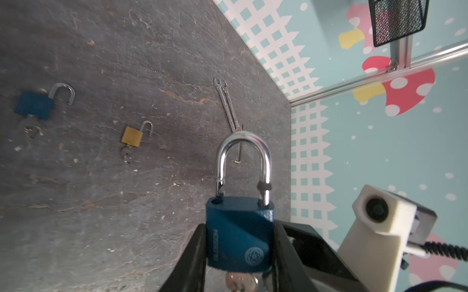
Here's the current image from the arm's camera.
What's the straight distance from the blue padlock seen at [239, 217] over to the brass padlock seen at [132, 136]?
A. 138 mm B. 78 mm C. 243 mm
C.

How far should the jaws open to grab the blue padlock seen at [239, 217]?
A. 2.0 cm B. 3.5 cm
B.

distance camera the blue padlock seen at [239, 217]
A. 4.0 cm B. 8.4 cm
B.

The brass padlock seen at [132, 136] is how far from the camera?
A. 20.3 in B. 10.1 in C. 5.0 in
B.

